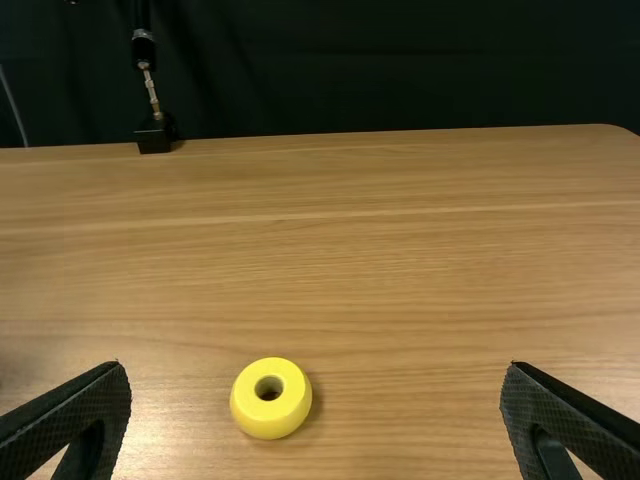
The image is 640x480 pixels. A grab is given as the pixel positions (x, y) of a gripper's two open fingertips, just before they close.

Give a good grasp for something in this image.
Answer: [[216, 417], [328, 390]]

